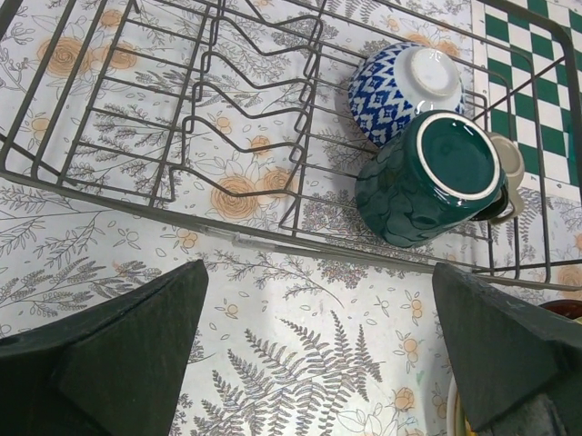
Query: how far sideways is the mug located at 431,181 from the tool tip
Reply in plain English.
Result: Should be 7.5 cm right.
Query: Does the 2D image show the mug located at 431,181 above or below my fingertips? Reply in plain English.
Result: The mug located at 431,181 appears above the fingertips in the 2D image.
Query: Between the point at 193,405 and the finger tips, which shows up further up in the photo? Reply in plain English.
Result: In the photo, the finger tips appear further up.
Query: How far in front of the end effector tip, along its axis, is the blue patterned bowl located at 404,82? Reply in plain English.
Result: Still 22.4 cm.
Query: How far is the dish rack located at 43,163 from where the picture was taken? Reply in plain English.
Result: 29.5 cm.
